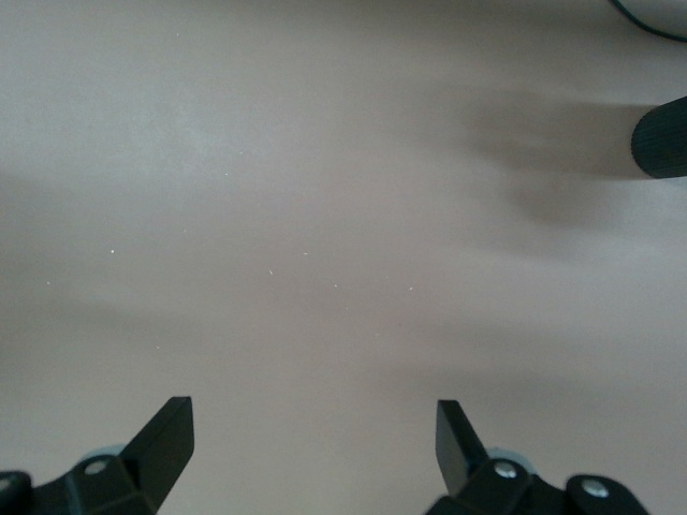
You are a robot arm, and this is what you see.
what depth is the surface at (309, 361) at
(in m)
0.585 meters
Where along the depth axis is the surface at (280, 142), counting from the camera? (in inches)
21.8 inches
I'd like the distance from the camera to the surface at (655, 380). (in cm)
58.3 centimeters
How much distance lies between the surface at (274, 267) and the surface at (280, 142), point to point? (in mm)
169 millimeters
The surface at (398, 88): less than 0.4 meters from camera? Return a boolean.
False
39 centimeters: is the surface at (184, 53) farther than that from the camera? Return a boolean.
True
